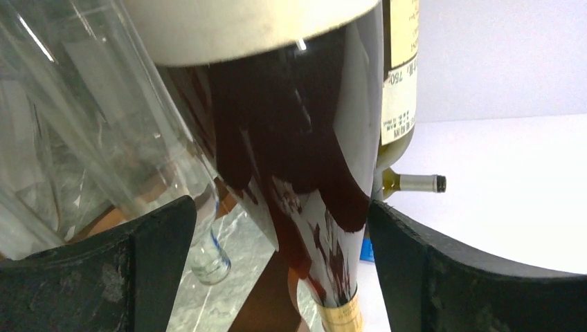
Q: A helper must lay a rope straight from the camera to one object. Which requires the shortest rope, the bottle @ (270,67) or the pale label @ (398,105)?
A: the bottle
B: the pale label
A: A
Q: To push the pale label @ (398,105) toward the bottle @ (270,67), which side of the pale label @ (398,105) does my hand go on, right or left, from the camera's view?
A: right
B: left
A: A
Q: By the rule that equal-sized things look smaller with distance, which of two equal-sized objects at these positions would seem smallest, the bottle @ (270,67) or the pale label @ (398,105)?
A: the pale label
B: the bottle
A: A
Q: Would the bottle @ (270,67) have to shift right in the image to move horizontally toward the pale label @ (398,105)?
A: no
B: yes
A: B
